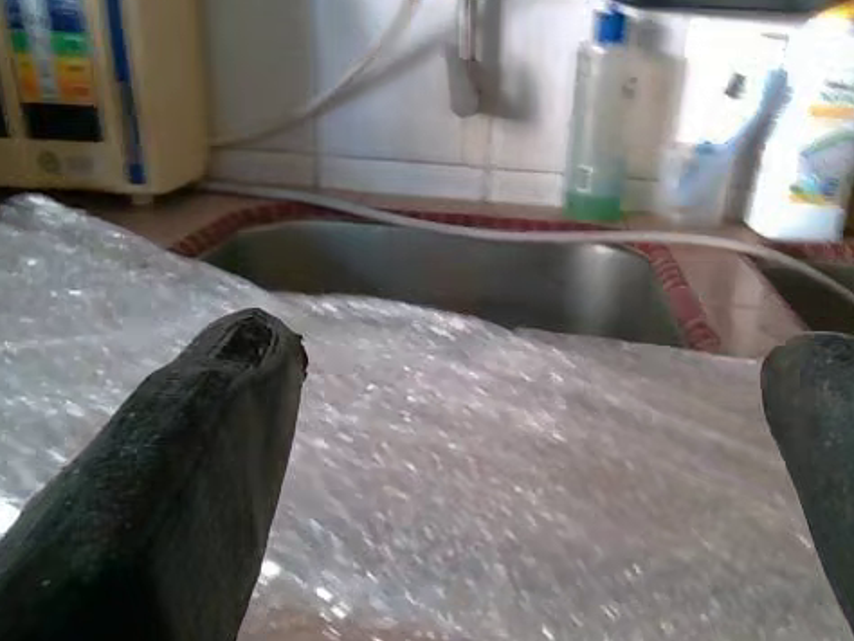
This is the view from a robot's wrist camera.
Planning a pinch grasp on the soap bottle at (602, 99): how wide is it?
=> That'd be about 5.4 centimetres.
From where this photo was taken, how far away is the soap bottle at (602, 99)?
=> It's about 68.8 centimetres away.
Tell me the actual length of the soap bottle at (602, 99).
=> That's around 19.9 centimetres.
